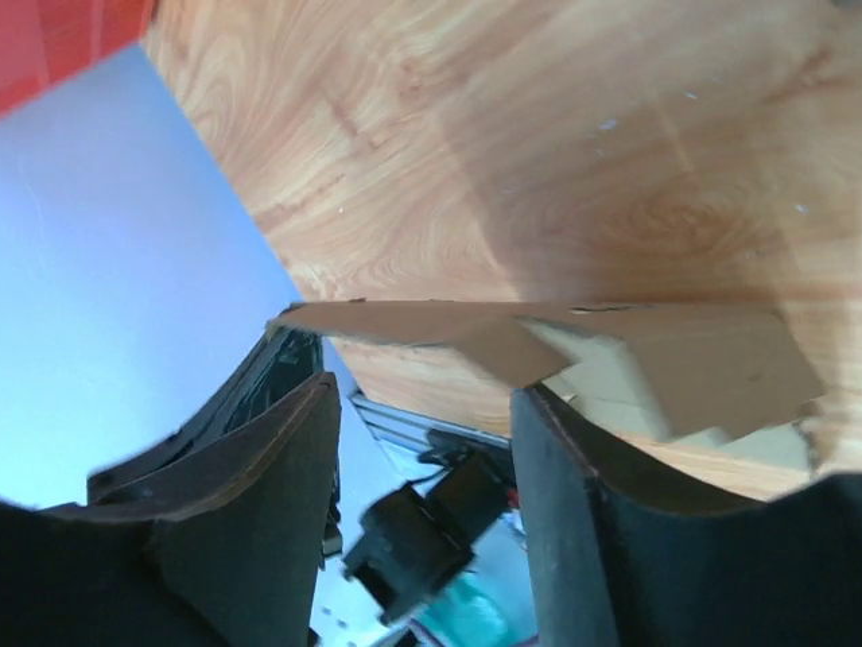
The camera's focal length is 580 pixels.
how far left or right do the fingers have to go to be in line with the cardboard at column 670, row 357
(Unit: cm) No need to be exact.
8 to the right
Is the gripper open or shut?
Partly open
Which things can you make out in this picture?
Gripper fingers, folded brown cardboard-like pieces, a wood-grain surface, black equipment, something red in a corner
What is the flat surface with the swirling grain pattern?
It is a wooden or wood-look tabletop.
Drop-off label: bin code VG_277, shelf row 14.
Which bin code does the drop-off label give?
The bin code on the label is VG_277.
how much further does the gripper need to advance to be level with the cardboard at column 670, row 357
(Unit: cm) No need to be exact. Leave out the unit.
3
